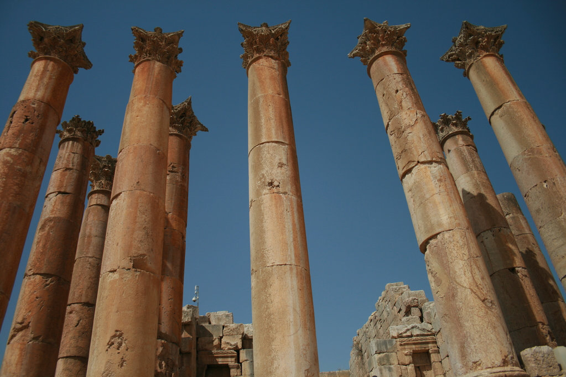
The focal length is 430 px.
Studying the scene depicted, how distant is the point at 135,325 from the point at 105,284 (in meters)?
1.12

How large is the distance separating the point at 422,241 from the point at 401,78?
17.2 feet

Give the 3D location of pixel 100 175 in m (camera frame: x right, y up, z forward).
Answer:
(-7.40, 0.53, 17.55)

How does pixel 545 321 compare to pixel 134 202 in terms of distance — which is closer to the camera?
pixel 134 202

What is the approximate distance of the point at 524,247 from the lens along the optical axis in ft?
55.9

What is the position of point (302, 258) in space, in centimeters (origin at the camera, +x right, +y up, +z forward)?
(41, -150, 920)

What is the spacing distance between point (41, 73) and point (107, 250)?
6.68 m

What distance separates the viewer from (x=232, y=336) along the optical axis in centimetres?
1599

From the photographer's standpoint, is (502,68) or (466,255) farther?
(502,68)

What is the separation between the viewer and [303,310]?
8398 mm

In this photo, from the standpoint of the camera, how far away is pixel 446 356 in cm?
1486

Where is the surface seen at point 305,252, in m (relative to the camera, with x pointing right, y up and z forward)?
(0.48, -1.40, 9.41)

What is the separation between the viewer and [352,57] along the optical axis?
14.5 metres

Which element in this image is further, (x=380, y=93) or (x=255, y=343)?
(x=380, y=93)

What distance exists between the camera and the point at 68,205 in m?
14.3

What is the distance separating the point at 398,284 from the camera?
18.9 metres

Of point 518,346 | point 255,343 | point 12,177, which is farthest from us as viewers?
point 518,346

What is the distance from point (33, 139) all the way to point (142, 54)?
4.07 meters

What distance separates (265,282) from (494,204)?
34.1 ft

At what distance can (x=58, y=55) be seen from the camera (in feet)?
43.4

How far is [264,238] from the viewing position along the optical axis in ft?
30.7

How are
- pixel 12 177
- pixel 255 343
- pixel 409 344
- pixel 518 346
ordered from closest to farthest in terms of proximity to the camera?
pixel 255 343 < pixel 12 177 < pixel 518 346 < pixel 409 344

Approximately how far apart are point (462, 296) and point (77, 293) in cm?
1171
